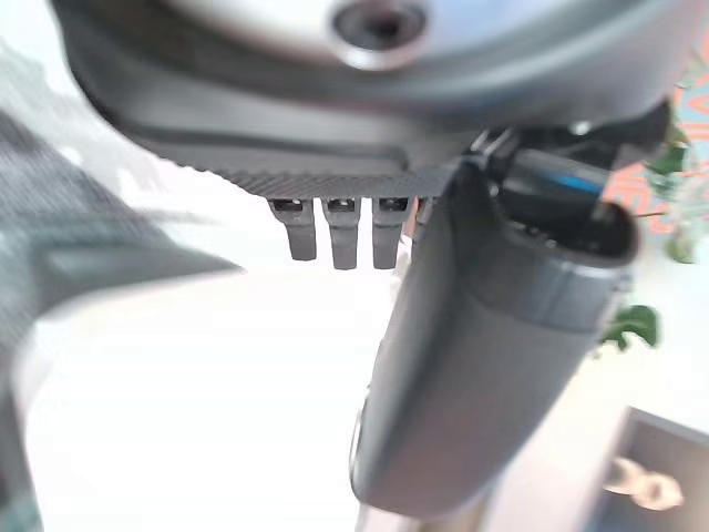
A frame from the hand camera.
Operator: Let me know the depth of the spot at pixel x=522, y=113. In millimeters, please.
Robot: 49 millimeters or so.
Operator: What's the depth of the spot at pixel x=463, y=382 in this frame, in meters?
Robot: The camera is 0.063 meters from the spot at pixel x=463, y=382.
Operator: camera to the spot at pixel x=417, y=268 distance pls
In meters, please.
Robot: That's 0.070 meters.
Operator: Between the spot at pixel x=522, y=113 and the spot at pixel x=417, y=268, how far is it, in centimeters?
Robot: Best guess: 3.3 centimeters.
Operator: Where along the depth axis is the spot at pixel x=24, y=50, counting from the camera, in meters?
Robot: I'd estimate 0.174 meters.
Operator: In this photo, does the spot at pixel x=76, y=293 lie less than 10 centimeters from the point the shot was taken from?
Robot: No.
